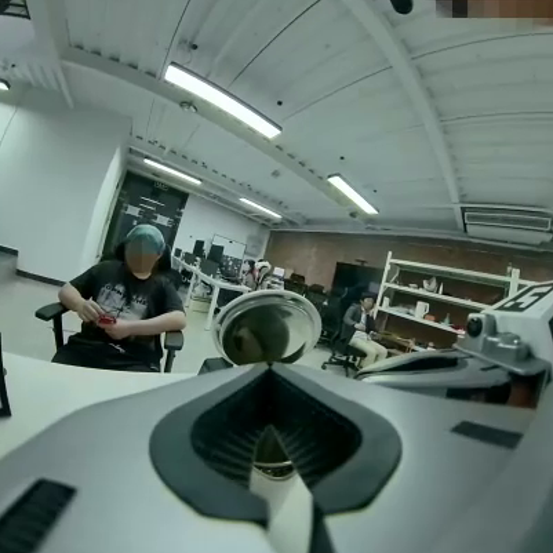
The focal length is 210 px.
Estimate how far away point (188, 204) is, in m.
4.80
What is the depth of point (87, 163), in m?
2.38
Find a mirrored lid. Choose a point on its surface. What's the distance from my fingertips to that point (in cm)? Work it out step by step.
Where the fingertips would meet: pixel (283, 359), depth: about 11.0 cm
Mirrored lid: pixel (268, 324), depth: about 24.3 cm
Forward = object depth - fingertip depth = 24.3 - 11.0 = 13.3 cm
Right of the fingertips: about -0.9 cm
Down from the fingertips: about 1.9 cm
Distance = sqrt(forward^2 + right^2 + down^2) = sqrt(13.3^2 + (-0.9)^2 + 1.9^2) = 13.5 cm
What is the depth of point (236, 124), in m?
2.38
